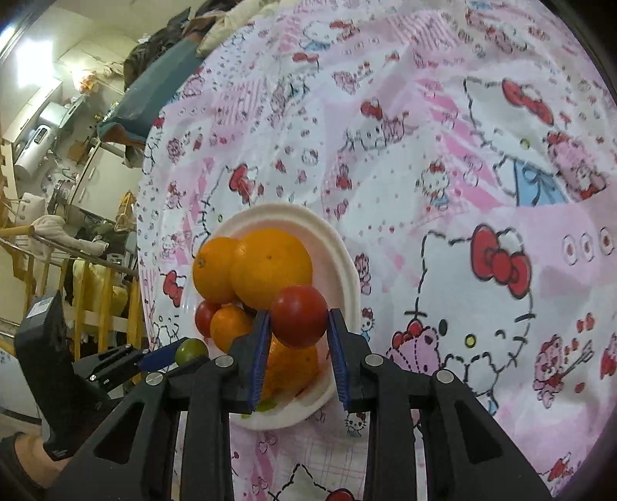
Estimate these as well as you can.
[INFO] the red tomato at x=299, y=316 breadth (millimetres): 28
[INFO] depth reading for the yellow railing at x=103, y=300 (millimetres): 1174
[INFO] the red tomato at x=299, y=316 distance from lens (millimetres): 108
